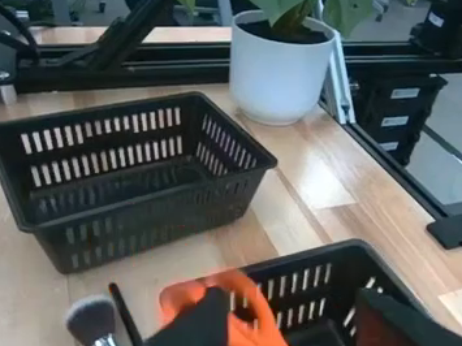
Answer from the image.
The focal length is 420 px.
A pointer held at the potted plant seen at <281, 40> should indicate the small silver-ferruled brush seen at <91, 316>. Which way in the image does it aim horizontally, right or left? left
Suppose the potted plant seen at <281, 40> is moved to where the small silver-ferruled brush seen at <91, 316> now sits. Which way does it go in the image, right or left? left
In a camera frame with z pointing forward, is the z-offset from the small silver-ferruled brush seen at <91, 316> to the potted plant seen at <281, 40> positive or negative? positive
